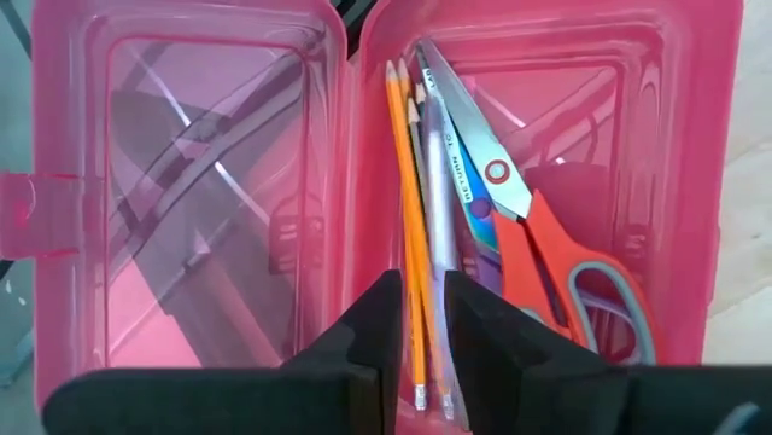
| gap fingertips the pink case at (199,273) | 0.17 m |
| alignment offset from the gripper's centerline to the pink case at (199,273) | 0.12 m left / 0.05 m down |
